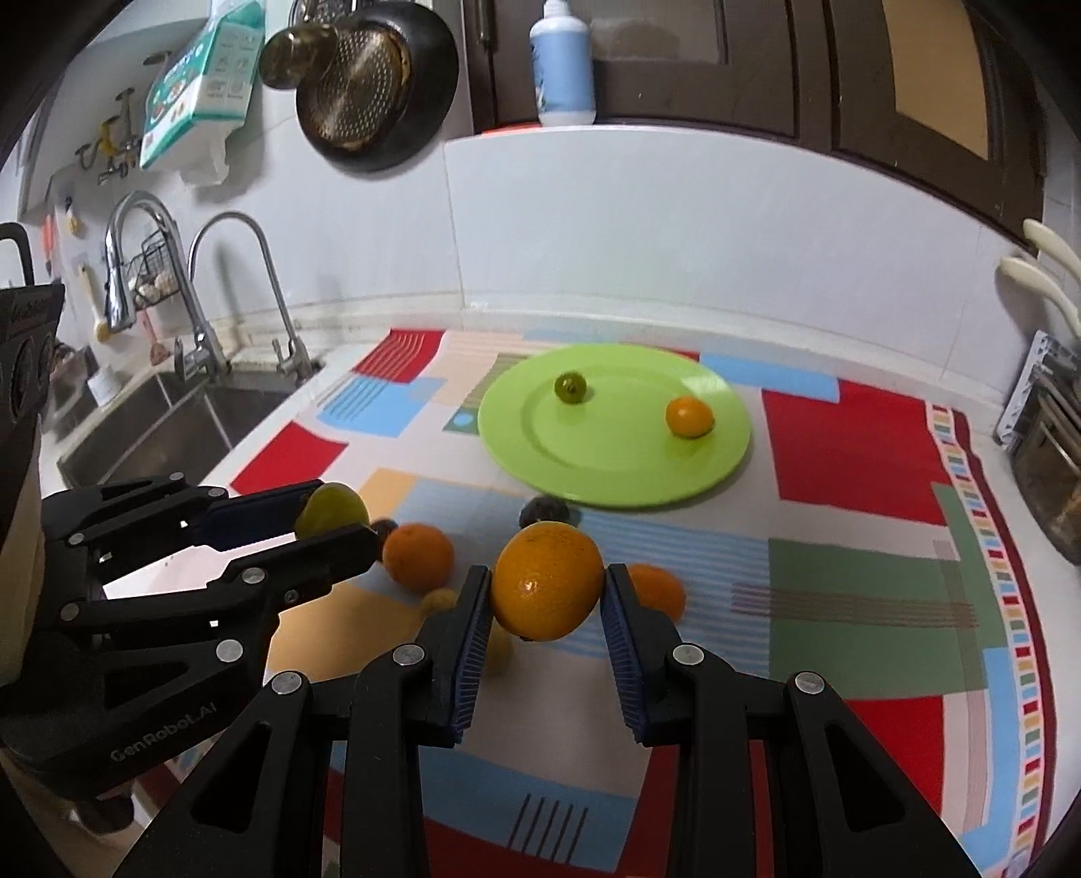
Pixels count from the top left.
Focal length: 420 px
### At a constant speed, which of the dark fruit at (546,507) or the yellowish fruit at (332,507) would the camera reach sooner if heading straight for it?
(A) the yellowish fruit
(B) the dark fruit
A

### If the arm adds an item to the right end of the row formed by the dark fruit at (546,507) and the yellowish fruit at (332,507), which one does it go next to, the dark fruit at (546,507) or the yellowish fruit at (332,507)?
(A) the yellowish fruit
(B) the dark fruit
B

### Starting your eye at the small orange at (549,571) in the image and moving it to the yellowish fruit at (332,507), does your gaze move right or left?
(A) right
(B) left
B

